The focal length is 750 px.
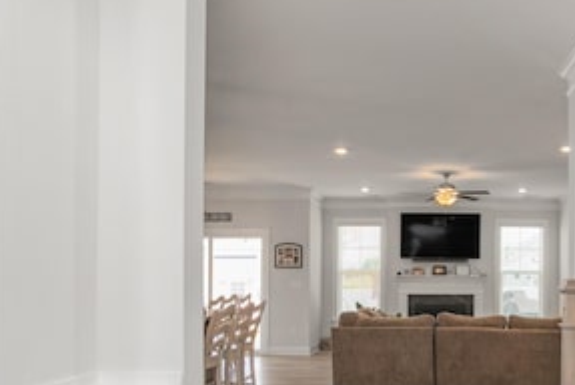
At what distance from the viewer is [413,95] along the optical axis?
6.38 m

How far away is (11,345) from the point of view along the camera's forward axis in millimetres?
2002

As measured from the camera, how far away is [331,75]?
5.92 m

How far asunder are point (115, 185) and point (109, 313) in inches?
16.0

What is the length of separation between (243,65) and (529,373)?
4.07 metres

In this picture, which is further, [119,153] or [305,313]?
[305,313]

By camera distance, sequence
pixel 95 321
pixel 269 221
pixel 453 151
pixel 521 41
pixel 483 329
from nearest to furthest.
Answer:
pixel 95 321 < pixel 521 41 < pixel 483 329 < pixel 453 151 < pixel 269 221

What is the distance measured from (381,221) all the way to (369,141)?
5155mm

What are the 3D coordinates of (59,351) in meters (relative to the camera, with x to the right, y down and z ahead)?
(-0.64, 0.46, 2.26)

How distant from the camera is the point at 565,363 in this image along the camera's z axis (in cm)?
376

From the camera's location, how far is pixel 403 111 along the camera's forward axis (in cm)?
697

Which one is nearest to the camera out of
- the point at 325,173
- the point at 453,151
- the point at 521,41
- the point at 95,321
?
the point at 95,321

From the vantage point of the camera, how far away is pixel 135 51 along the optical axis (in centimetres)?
257

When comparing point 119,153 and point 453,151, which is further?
point 453,151

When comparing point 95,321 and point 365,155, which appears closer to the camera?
point 95,321

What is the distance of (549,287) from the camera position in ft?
41.6

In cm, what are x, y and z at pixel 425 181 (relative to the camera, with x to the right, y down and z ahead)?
(210, -18, 1137)

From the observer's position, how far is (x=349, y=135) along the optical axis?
26.7 ft

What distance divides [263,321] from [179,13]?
10355mm

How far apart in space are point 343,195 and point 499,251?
2.95 m

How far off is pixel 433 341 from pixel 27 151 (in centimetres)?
598

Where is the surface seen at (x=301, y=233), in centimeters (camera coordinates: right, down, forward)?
(25, 69, 1265)

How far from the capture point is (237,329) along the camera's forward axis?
7227 mm
